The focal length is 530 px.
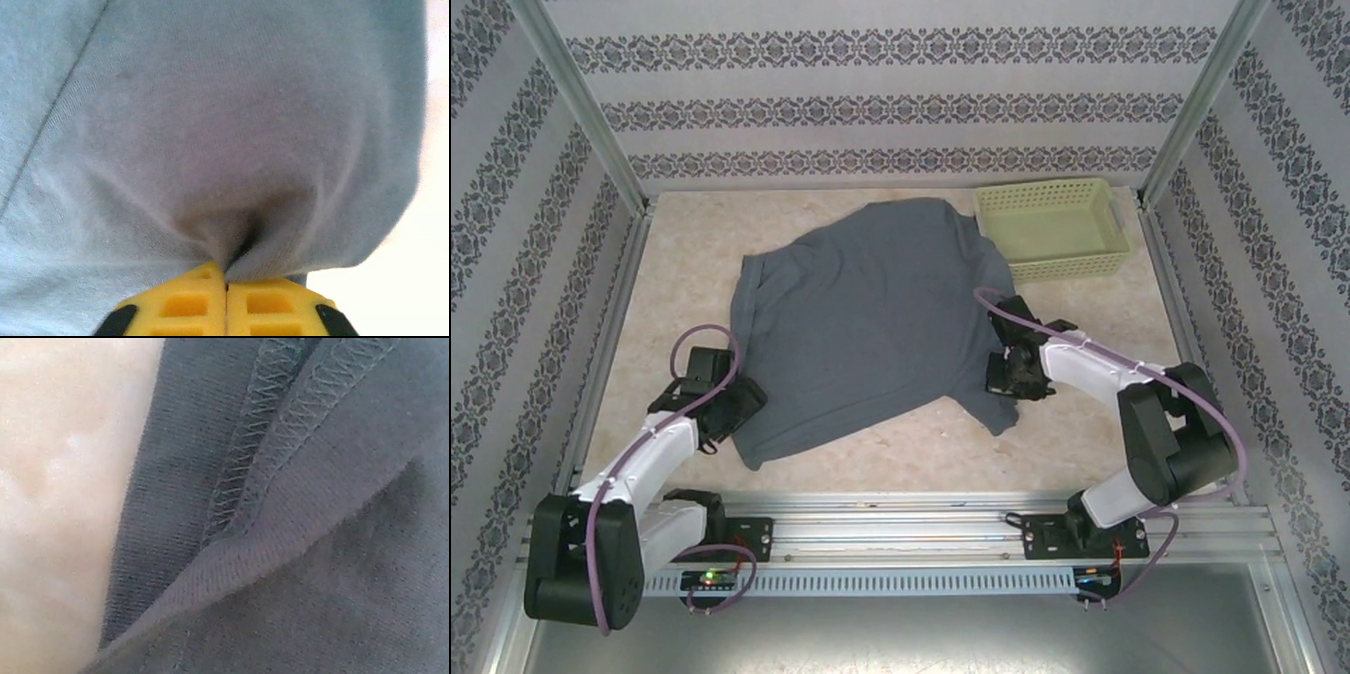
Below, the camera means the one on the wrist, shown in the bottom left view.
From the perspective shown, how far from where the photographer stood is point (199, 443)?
0.093 meters

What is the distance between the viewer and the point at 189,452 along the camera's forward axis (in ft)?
0.304

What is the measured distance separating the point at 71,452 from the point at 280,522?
0.120 feet

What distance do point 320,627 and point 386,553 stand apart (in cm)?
2.0

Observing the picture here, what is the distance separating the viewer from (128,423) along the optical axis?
0.305ft

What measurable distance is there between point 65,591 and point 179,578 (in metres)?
0.020

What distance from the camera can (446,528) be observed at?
106mm

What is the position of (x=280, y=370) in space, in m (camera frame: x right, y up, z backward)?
(0.010, 0.023, -0.092)

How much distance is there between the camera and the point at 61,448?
0.296 ft

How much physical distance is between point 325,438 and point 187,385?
0.025 meters

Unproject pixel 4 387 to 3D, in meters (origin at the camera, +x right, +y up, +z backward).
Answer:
(-0.035, 0.019, -0.088)

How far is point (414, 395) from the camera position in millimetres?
92

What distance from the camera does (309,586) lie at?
0.101 metres

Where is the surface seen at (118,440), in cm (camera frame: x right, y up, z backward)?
(-1.8, 1.1, -9.3)

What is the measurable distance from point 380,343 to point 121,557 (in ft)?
0.189

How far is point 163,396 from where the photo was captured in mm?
93

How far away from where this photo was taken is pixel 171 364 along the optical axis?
0.093 meters
